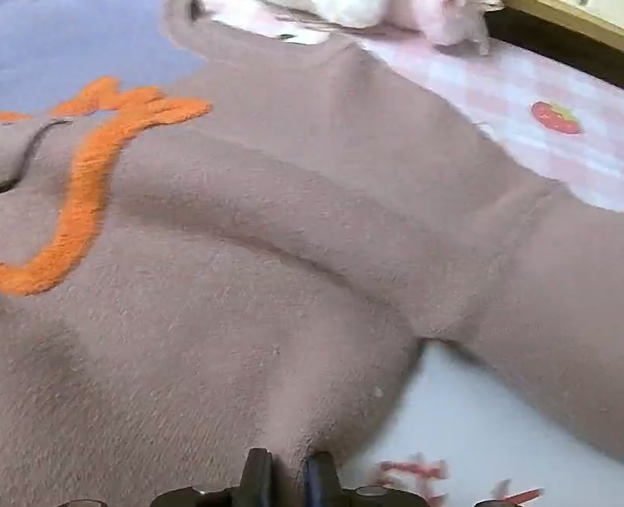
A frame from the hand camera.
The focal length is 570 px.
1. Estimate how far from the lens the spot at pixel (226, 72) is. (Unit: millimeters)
288 millimetres.
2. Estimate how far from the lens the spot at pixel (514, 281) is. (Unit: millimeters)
174 millimetres.
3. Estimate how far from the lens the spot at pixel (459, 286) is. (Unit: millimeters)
176 millimetres.
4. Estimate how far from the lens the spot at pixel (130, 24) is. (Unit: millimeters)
337 millimetres.
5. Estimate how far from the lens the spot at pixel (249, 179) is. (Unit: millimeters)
195 millimetres.
